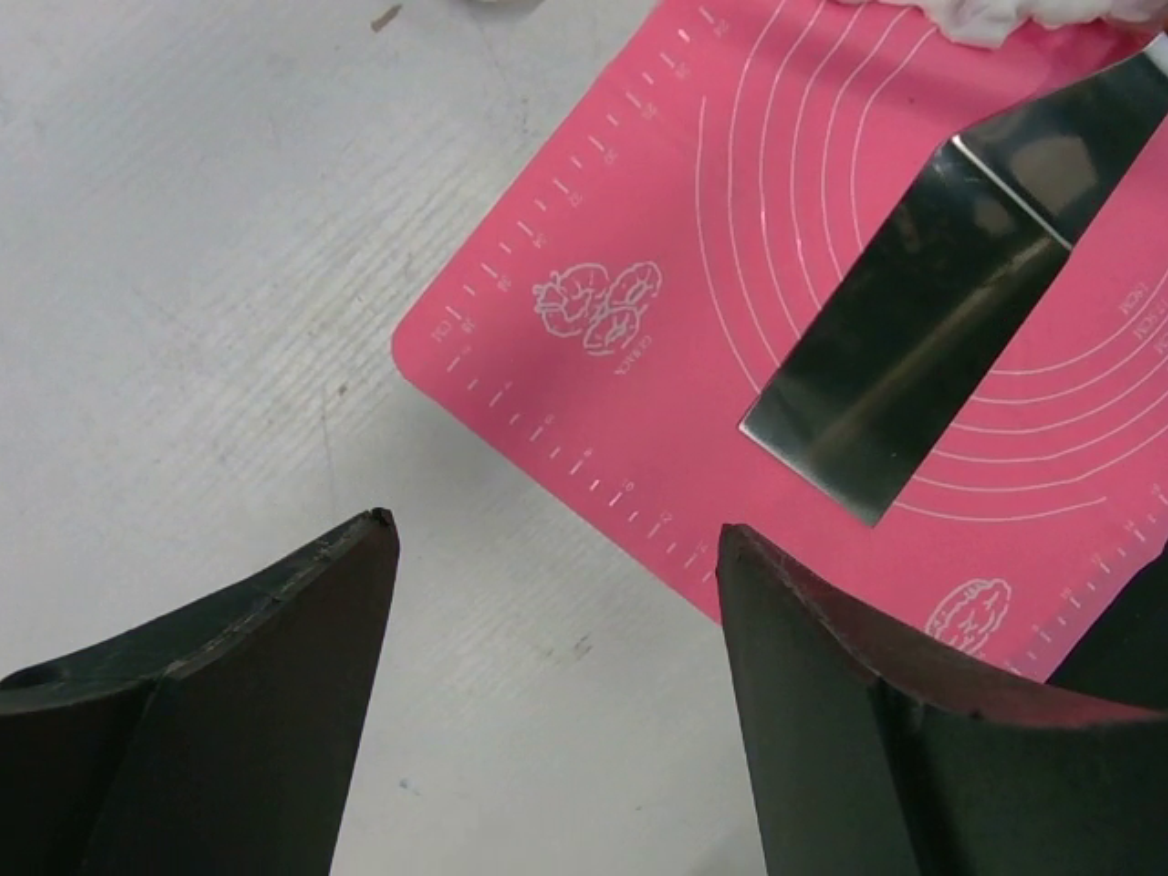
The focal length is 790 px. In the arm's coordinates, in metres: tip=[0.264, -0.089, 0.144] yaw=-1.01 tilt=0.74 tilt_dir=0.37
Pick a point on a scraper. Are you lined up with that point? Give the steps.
Scraper: pixel (962, 260)
Spot straight below the gripper: (506, 433)
Offset right in the image ≈ 0.175 m
Offset up in the image ≈ 0.064 m
Image right, in the arm's axes = (cos(yaw), sin(yaw)) = (cos(-1.01), sin(-1.01)) = (0.532, -0.847)
Image up, in the arm's axes = (-sin(yaw), cos(yaw)) = (0.847, 0.532)
Move = offset right × image right + offset up × image up = 0.175 × (0.532, -0.847) + 0.064 × (0.847, 0.532) = (0.147, -0.114) m
New position = tip + move = (0.264, -0.089) + (0.147, -0.114) = (0.411, -0.203) m
Length of the move = √(0.147² + (-0.114)²) = 0.186 m
Lined up (within 0.02 m)? 0.186 ≥ 0.02, so no
